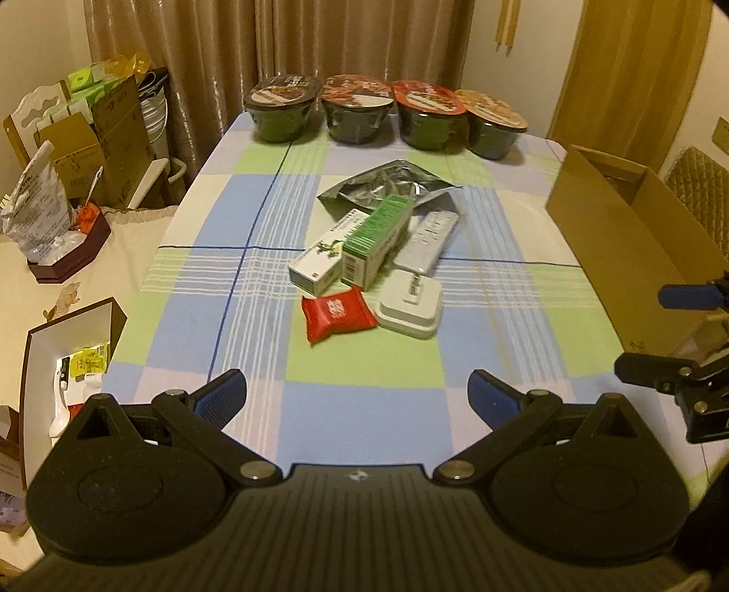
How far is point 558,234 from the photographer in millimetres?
461

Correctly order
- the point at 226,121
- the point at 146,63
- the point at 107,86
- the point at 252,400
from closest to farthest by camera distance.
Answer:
1. the point at 252,400
2. the point at 107,86
3. the point at 146,63
4. the point at 226,121

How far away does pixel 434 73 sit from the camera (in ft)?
4.177

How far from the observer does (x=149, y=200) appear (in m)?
1.064

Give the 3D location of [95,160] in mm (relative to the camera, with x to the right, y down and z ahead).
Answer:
(-808, -405, 751)

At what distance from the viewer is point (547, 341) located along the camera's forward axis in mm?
335

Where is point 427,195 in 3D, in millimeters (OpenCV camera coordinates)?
(89, -128, 434)

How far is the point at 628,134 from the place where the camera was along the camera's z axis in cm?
66.0

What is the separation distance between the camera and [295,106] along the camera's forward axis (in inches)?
19.86

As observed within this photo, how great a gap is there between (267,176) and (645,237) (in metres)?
0.529

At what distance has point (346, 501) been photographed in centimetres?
5.2

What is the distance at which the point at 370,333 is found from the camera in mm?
332

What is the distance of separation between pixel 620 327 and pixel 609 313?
0.027m

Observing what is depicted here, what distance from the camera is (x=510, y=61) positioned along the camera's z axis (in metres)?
0.818

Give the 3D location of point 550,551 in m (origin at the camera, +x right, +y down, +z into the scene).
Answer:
(0.030, 0.040, 0.035)

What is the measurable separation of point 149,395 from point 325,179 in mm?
385

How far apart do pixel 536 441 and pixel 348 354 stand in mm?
250

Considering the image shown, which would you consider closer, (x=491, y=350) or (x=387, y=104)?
(x=491, y=350)

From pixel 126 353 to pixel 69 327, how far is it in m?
0.401

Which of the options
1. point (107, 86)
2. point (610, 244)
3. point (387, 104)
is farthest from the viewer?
point (107, 86)

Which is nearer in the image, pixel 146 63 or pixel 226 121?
pixel 146 63

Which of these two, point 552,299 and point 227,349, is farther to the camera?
point 552,299

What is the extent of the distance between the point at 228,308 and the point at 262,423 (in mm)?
132
